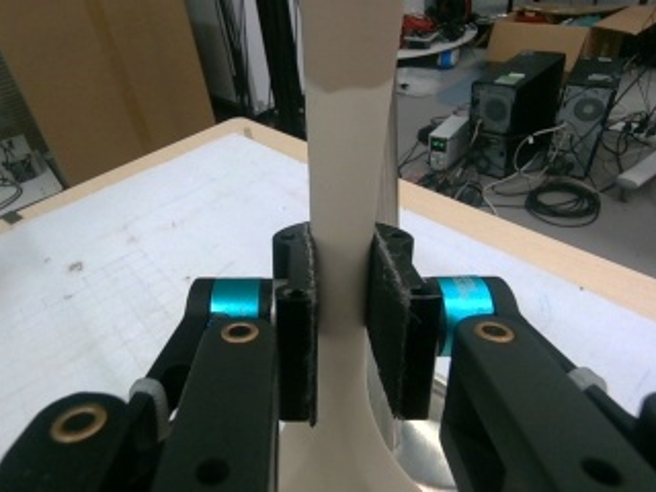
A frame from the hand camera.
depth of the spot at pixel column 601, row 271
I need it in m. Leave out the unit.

0.419

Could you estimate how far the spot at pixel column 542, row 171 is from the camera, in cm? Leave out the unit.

170.4

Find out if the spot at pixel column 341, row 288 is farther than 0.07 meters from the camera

yes

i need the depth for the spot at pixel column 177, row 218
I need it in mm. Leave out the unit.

575

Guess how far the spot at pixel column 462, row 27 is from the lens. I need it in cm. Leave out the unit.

293.1

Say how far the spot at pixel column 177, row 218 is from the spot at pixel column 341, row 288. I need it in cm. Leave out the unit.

51.8

